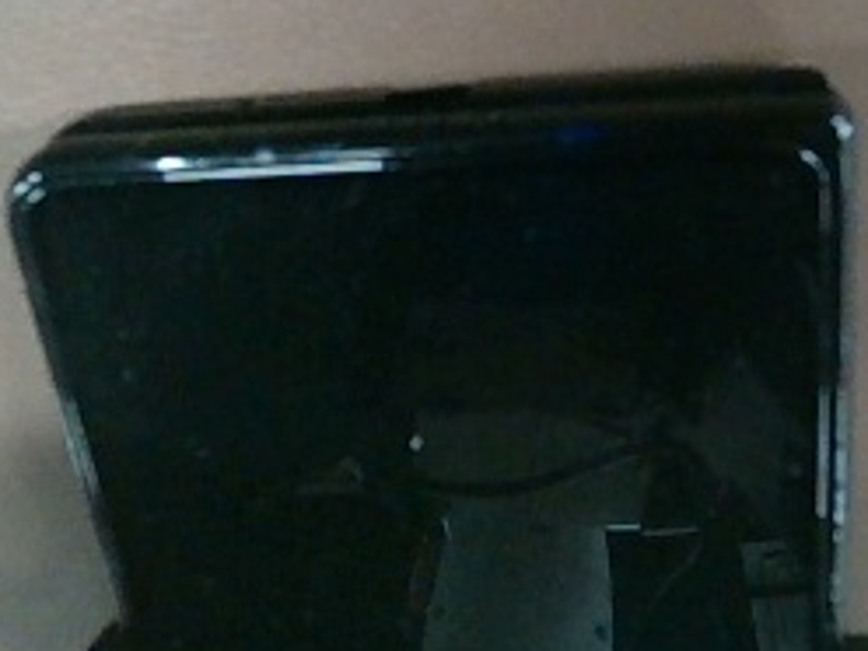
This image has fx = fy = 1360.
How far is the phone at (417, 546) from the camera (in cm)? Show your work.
Real size ≈ 7.0 cm
Endpoints: (106, 546), (838, 546)
Size in the image = 838 − 106 = 732 px
Distance = focal length × real size ÷ size in the image = 1360 × 7.0 ÷ 732 = 13.0 cm
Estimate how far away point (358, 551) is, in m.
0.130
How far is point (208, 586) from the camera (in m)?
0.132
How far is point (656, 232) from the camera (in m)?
0.118
